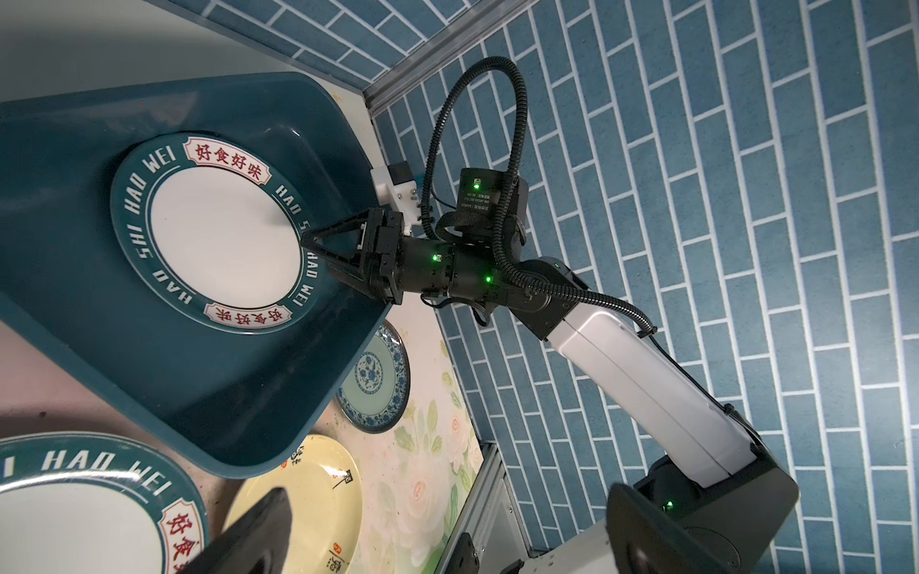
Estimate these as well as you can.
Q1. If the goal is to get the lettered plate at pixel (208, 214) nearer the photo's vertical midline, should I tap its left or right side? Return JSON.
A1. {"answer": "left"}

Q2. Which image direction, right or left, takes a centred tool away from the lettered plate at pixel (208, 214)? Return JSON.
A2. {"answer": "right"}

